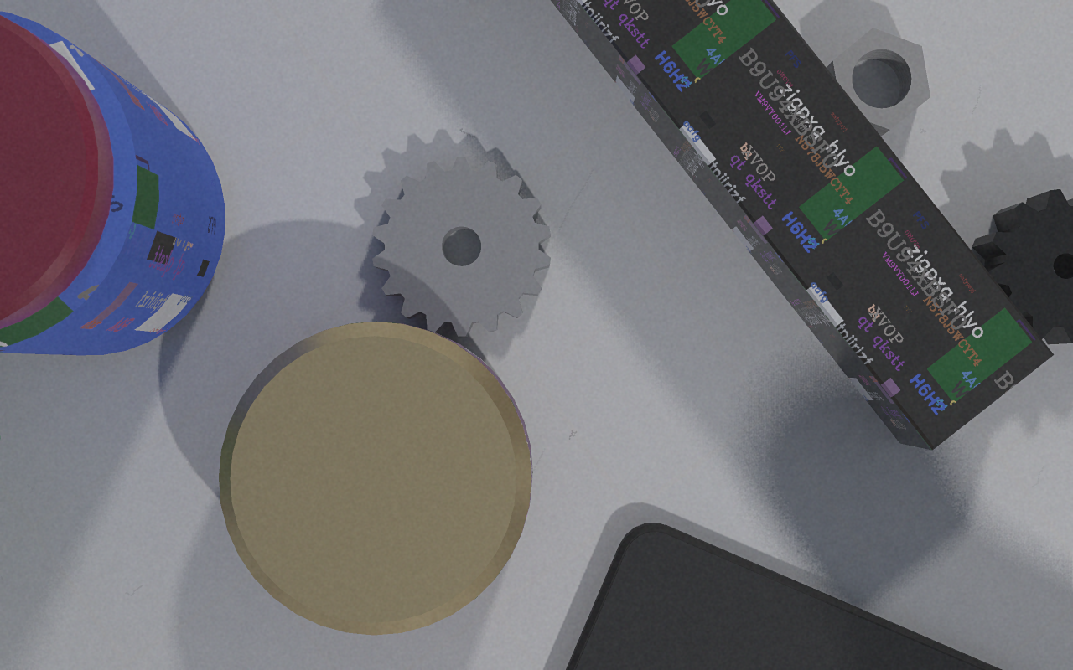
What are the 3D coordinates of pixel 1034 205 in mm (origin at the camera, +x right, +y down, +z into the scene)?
(143, -37, 414)

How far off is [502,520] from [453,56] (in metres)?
0.138

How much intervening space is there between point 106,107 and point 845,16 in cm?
21.6

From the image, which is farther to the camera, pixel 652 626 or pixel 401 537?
pixel 652 626

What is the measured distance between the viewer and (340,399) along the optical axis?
38.8 cm

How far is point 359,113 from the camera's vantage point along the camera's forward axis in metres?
0.425

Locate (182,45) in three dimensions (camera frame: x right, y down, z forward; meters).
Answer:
(-0.105, -0.085, 0.426)

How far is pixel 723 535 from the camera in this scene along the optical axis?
421 millimetres

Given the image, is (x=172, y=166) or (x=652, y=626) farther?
(x=652, y=626)

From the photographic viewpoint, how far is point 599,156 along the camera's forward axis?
42.4cm

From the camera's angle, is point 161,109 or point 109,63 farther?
point 109,63

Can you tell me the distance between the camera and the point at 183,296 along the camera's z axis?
0.400 metres

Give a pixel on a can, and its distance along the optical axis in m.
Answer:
(375, 477), 0.387 m

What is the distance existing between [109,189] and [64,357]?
12.1 centimetres

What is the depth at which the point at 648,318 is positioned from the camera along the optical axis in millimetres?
423

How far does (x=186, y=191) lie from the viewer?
14.71 inches

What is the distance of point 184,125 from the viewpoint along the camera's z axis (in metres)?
0.411

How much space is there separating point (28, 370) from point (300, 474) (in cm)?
9.7
